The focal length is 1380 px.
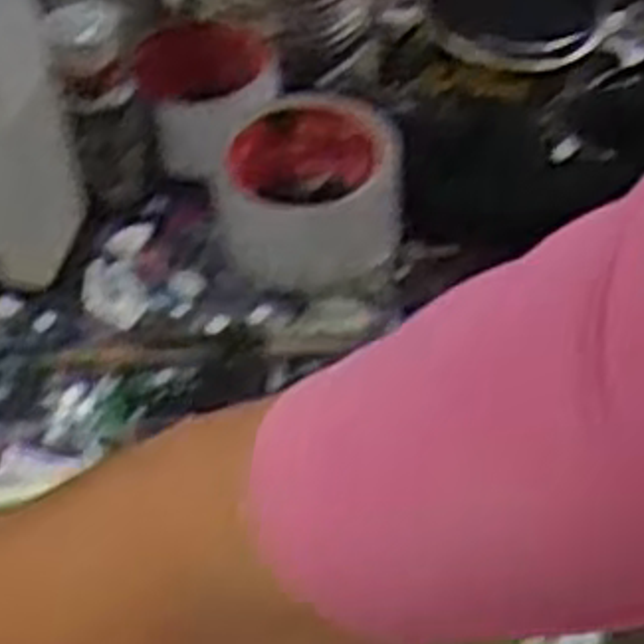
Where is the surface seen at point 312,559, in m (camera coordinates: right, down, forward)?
(-0.002, 0.060, 0.345)

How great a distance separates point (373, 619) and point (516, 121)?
46.6 cm

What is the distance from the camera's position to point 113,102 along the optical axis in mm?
686

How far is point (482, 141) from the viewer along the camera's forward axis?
2.505 feet

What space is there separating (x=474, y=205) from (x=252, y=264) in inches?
5.36

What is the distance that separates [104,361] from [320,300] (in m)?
0.110

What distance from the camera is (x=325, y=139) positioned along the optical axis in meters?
0.723

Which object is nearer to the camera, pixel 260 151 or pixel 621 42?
pixel 260 151

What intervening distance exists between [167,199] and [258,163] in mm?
52

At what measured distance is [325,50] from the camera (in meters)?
0.796

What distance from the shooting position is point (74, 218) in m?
0.719

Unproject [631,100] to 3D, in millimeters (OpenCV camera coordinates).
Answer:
(176, -127, 779)

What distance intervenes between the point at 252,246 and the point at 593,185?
7.94 inches

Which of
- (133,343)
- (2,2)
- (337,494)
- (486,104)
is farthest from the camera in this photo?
(486,104)

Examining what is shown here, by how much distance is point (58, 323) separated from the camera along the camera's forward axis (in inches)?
26.73

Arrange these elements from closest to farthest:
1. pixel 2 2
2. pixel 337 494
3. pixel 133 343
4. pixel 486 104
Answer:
pixel 337 494
pixel 2 2
pixel 133 343
pixel 486 104

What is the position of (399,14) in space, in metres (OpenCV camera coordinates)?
(0.049, -0.193, 0.866)

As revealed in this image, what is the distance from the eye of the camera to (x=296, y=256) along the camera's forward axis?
0.686 m

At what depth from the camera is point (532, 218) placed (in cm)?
75.4

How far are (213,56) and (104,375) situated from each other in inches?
8.11

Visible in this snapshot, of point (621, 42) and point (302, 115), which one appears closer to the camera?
point (302, 115)

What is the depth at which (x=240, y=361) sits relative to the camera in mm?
680
